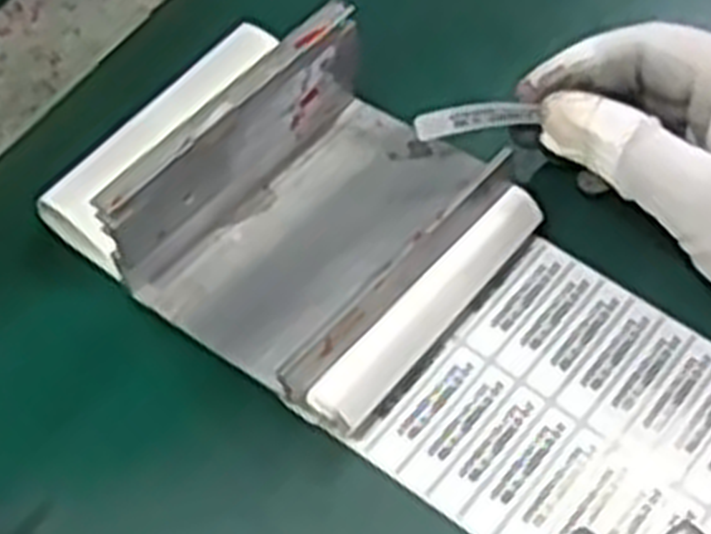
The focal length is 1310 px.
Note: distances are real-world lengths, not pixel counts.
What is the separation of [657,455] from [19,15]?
29.7 centimetres

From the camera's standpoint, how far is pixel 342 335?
40.6cm

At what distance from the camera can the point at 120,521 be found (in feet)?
1.33

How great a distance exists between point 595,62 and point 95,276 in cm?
18.2

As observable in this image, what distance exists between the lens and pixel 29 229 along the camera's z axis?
1.519ft

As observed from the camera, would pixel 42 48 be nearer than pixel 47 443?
No

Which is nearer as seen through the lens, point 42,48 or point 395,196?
point 395,196

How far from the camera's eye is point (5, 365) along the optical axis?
435mm

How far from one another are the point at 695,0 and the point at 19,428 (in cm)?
30.6

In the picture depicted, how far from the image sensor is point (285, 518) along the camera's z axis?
0.40 m

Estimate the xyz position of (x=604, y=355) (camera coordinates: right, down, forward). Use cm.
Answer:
(8.2, 2.9, 43.0)

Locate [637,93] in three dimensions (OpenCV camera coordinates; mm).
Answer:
(92, -57, 423)

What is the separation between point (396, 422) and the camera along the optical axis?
42.1 centimetres

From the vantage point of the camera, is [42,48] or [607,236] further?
[42,48]

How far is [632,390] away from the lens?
0.42m

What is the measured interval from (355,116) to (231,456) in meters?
0.14

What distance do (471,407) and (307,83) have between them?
4.84 inches

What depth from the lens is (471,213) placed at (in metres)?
0.43

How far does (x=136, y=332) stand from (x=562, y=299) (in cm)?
14.2

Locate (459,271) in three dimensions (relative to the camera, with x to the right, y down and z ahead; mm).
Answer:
(34, 1, 429)

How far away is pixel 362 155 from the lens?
0.47 metres
